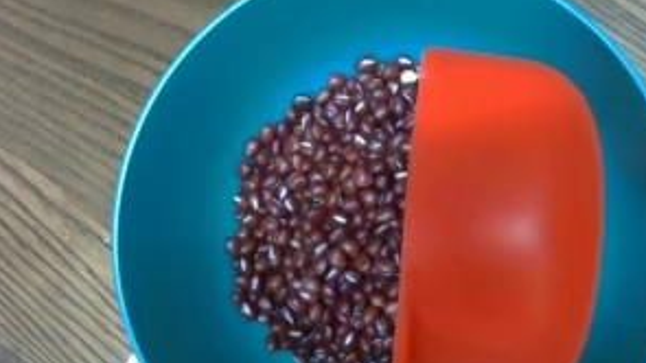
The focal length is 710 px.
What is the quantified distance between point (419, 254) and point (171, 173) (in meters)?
0.16

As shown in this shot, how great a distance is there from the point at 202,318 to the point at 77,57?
0.540ft

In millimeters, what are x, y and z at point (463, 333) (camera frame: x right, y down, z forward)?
(19, 21, 95)

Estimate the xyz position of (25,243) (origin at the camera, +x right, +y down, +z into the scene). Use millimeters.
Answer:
(-135, 30, 343)

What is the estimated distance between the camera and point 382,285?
0.803 ft

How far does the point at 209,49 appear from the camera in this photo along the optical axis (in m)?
0.23

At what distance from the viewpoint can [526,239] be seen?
9.4 centimetres

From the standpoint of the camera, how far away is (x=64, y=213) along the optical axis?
0.34 metres

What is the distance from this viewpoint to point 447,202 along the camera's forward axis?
0.312ft

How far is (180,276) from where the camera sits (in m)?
0.24

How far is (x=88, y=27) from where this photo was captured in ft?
1.15

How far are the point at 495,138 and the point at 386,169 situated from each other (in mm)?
151

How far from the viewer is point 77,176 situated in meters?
0.34

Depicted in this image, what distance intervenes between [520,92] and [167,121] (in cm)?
14.8

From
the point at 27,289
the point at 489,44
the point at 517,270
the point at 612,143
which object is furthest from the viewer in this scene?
the point at 27,289

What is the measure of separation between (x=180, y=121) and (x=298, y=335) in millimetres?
84

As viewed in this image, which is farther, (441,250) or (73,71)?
(73,71)

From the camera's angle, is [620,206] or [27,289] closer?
[620,206]

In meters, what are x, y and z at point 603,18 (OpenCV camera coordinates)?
(0.120, -0.070, 0.297)

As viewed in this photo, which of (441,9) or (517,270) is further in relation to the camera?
(441,9)

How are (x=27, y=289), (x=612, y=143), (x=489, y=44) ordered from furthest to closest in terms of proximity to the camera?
(x=27, y=289), (x=489, y=44), (x=612, y=143)

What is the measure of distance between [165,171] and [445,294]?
0.16 meters

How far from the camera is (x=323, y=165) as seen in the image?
25.6 centimetres
